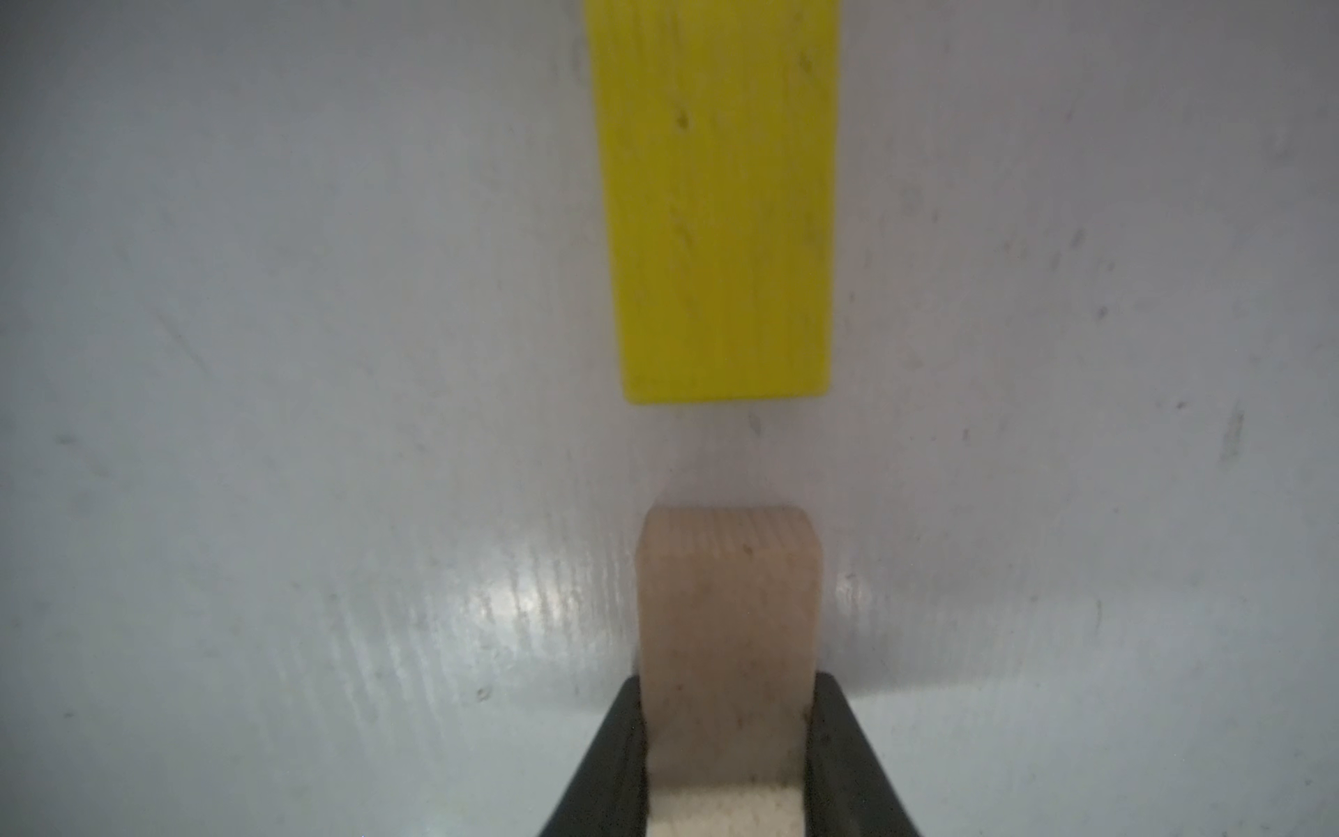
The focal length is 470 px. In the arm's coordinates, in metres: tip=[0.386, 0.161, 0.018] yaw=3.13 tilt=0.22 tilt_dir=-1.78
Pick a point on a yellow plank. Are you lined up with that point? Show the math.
Yellow plank: at (724, 203)
Where the gripper would land: (709, 699)
Error right in the picture: about -0.001 m
Error up in the picture: about 0.084 m
Picture right, in the arm's axes = (cos(yaw), sin(yaw)) = (cos(3.13), sin(3.13)) = (-1.000, 0.012)
Picture up, in the arm's axes = (-sin(yaw), cos(yaw)) = (-0.012, -1.000)
Move = error right * picture right + error up * picture up = -0.001 * (-1.000, 0.012) + 0.084 * (-0.012, -1.000) = (0.000, -0.084) m
Target = tip + move = (0.386, 0.161) + (0.000, -0.084) = (0.386, 0.077) m
Distance to move = sqrt(0.000^2 + (-0.084)^2) = 0.084 m
Lined up (within 0.02 m)? 0.084 >= 0.02, so no
